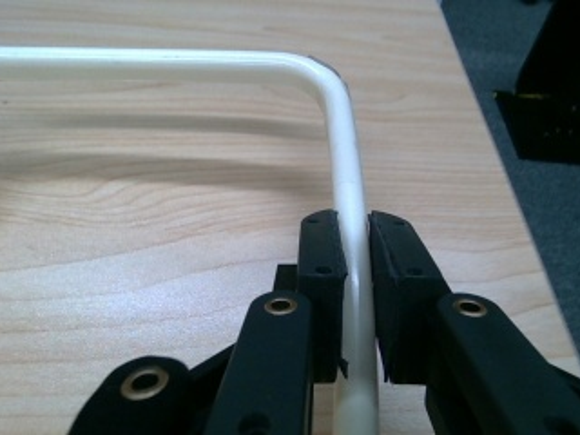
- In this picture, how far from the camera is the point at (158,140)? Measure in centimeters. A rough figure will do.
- 19 centimeters
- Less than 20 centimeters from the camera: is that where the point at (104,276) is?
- yes
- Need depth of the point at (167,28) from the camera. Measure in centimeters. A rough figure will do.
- 25 centimeters
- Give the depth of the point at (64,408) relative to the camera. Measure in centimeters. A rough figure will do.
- 12 centimeters
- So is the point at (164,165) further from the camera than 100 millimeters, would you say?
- yes
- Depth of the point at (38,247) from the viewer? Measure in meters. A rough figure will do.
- 0.15 meters
